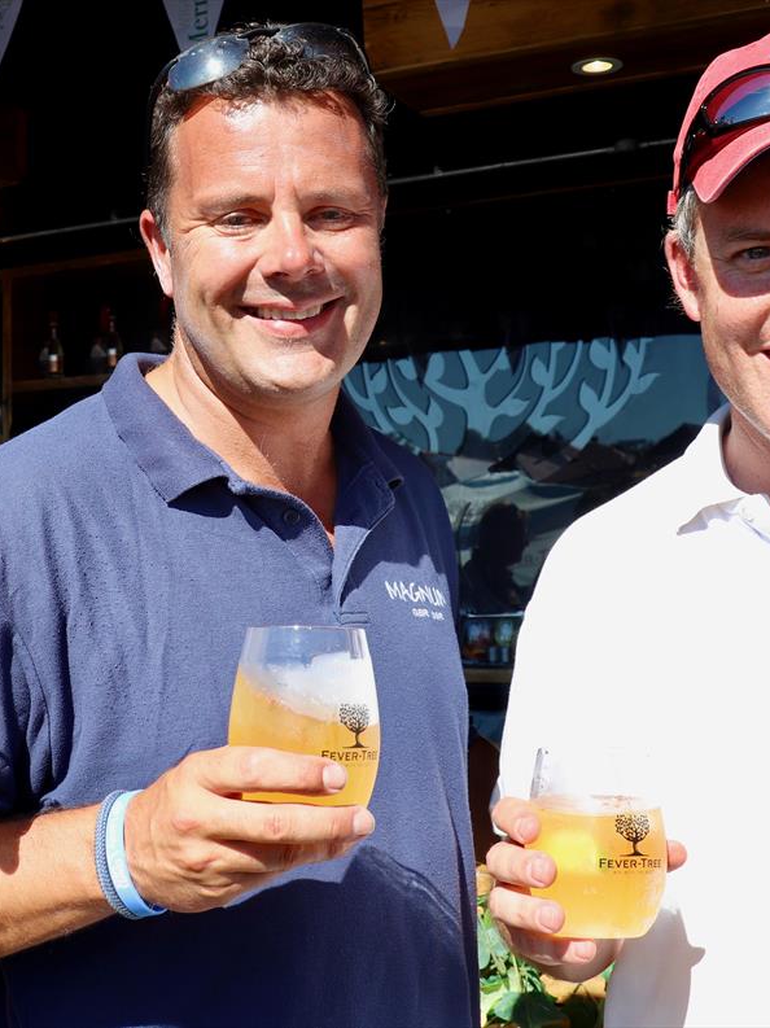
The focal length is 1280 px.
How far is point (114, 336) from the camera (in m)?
5.727
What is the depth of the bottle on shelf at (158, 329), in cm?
569.9
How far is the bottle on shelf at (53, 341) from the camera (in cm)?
578.5
